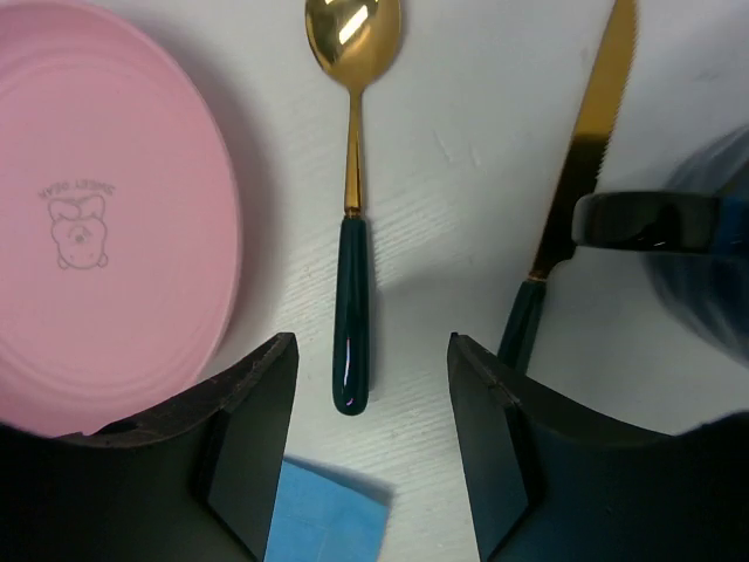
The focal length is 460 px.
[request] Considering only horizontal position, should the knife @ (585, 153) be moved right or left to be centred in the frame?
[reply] left
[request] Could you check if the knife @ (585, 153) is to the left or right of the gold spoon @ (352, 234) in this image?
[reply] right
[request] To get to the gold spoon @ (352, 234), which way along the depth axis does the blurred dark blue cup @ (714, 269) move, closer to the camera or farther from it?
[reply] farther
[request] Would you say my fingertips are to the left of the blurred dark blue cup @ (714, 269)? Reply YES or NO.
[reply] YES.
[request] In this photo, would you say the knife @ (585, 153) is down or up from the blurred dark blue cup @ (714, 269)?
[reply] up
